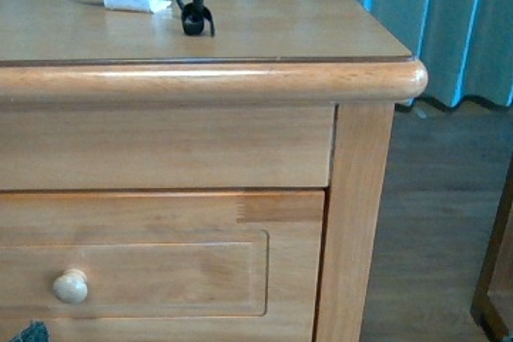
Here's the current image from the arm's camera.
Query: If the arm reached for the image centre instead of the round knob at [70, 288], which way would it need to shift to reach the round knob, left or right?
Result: left
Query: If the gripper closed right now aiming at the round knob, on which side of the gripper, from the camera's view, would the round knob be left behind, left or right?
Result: left
